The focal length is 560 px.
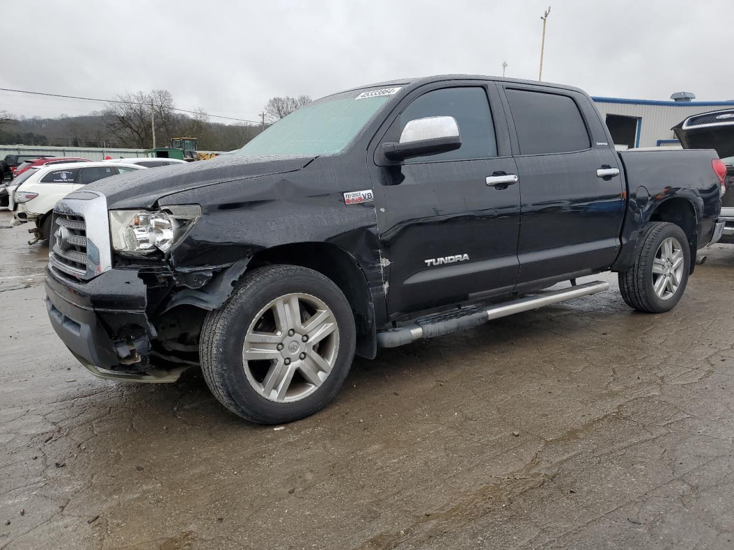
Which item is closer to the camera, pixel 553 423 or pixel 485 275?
pixel 553 423

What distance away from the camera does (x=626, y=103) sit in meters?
27.0

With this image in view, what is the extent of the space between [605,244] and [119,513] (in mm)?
3889

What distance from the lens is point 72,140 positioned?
205 feet

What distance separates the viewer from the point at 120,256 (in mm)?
2771

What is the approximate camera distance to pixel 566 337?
464 centimetres

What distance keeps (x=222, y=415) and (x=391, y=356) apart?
4.83 feet

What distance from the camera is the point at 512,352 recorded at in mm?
4293

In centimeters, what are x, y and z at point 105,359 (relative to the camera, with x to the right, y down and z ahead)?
(-129, 42, 276)

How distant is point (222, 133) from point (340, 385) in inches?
2438

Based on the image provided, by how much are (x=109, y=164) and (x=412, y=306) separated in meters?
11.4

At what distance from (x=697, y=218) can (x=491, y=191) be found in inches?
107

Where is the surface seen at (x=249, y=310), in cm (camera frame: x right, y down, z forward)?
(-59, 18, 282)

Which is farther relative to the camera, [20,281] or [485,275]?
[20,281]

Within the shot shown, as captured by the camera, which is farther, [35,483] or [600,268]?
[600,268]

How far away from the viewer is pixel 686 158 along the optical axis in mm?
5098

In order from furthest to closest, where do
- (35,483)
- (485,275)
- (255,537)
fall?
(485,275) → (35,483) → (255,537)

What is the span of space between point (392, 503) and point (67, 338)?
1.88 meters

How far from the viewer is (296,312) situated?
3.02 m

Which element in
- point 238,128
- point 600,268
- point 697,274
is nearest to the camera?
point 600,268

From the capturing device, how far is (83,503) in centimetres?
240

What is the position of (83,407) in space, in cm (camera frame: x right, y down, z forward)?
(-173, 81, 341)

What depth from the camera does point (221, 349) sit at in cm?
277
